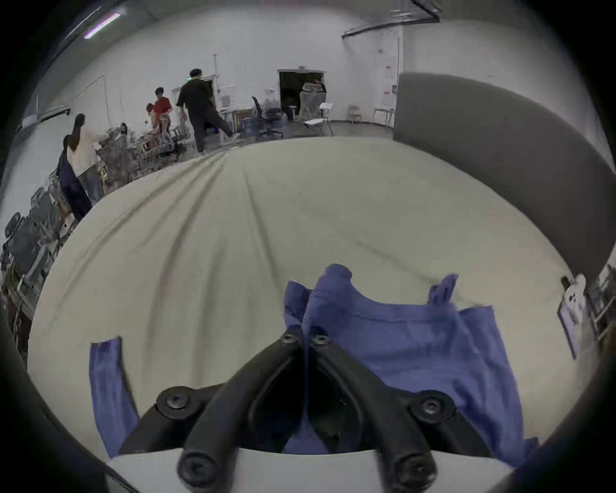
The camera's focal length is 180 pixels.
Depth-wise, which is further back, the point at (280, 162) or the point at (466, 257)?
The point at (280, 162).

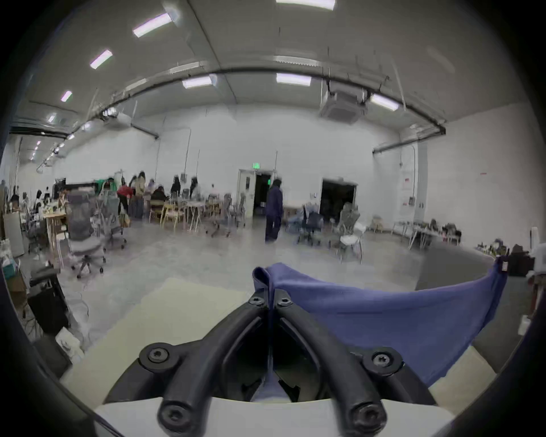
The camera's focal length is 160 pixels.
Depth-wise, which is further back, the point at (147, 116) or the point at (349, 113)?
The point at (147, 116).

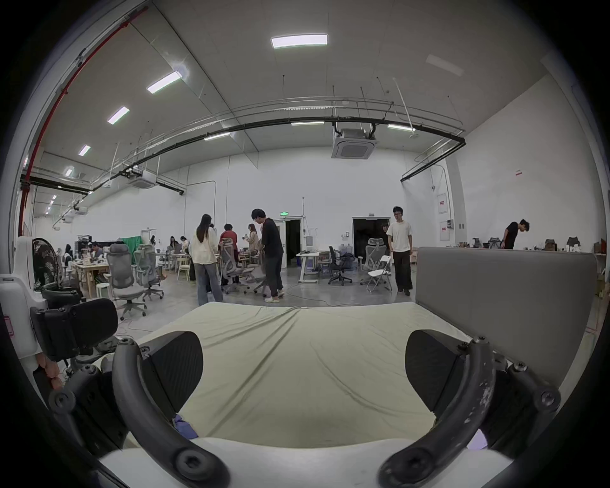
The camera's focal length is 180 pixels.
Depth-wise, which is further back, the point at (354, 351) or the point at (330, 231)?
The point at (330, 231).

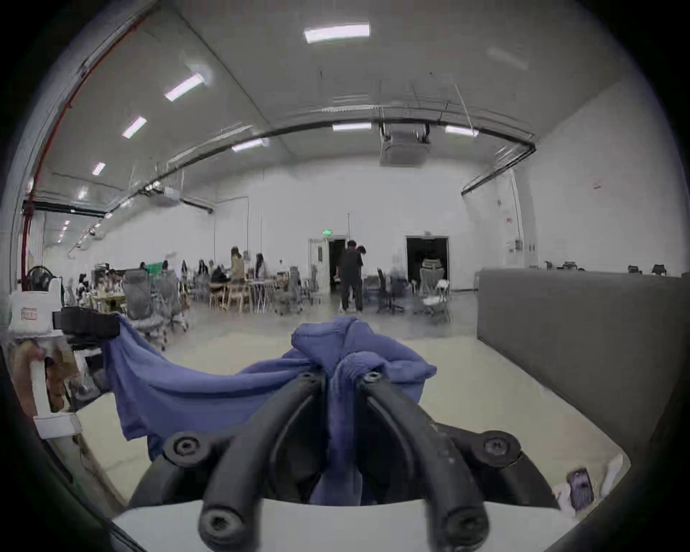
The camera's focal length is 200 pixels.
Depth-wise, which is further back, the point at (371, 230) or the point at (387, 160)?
The point at (371, 230).

